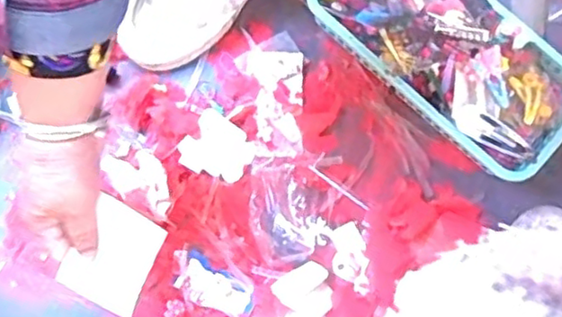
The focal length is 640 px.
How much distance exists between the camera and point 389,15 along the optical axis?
1.963 feet

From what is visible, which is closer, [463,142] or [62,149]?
[62,149]

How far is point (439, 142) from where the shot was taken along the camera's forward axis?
62.4cm

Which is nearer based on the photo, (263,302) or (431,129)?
(263,302)

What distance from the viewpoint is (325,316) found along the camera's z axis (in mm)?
568

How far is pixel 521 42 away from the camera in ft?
1.940

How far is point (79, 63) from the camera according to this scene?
39.6 centimetres

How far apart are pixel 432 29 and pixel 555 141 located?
15.0cm

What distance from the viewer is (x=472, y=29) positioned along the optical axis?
0.582 metres

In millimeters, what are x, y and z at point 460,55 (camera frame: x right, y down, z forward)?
(160, -92, 580)

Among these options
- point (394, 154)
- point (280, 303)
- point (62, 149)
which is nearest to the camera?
point (62, 149)

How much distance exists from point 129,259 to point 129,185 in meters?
0.089

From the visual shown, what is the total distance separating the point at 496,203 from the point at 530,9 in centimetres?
19.4

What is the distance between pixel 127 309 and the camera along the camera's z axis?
0.497 m

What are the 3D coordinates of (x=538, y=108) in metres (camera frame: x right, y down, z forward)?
(0.233, -0.045, 0.592)

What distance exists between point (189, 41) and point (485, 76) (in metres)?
0.272

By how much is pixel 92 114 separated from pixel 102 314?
0.226 meters

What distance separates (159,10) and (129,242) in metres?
0.230

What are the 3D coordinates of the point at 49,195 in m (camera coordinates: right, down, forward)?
(-0.158, 0.026, 0.436)

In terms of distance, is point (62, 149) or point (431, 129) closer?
point (62, 149)

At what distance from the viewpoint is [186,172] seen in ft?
1.956

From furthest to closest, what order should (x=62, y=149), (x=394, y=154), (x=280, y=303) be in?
(x=394, y=154) > (x=280, y=303) > (x=62, y=149)

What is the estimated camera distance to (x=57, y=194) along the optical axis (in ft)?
1.430
